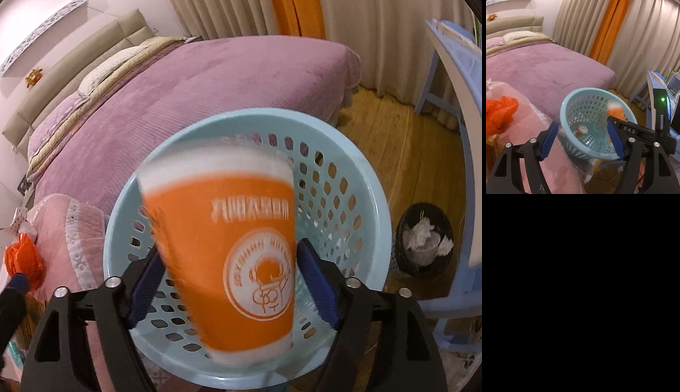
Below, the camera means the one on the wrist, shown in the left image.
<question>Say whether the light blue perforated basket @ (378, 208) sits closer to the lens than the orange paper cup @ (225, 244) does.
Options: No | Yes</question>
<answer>No</answer>
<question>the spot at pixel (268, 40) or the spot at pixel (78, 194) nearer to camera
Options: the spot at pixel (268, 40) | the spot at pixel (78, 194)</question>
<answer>the spot at pixel (78, 194)</answer>
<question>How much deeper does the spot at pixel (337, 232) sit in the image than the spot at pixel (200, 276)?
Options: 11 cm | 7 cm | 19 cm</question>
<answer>11 cm</answer>
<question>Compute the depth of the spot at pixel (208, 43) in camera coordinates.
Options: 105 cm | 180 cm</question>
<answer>105 cm</answer>
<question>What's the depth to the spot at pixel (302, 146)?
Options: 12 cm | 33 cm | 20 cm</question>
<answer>20 cm</answer>
